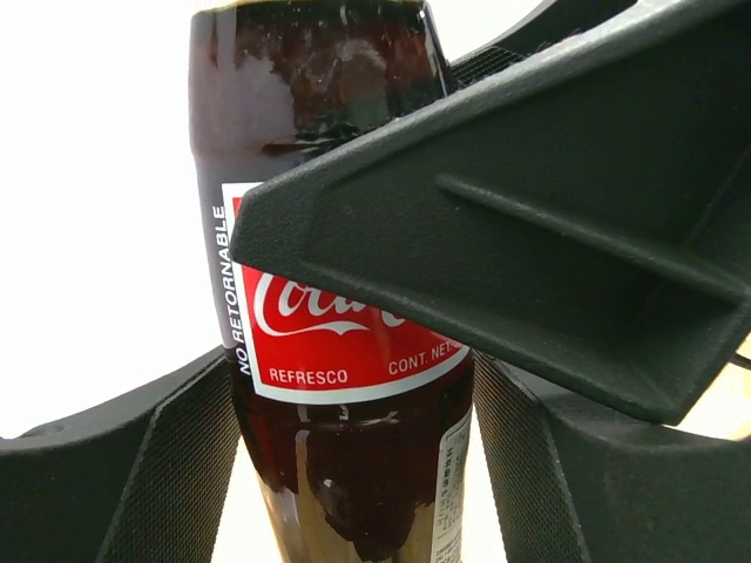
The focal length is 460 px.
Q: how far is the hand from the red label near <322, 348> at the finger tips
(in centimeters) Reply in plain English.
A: Around 5 cm, I'd say.
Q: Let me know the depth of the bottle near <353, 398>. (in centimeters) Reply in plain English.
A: About 10 cm.
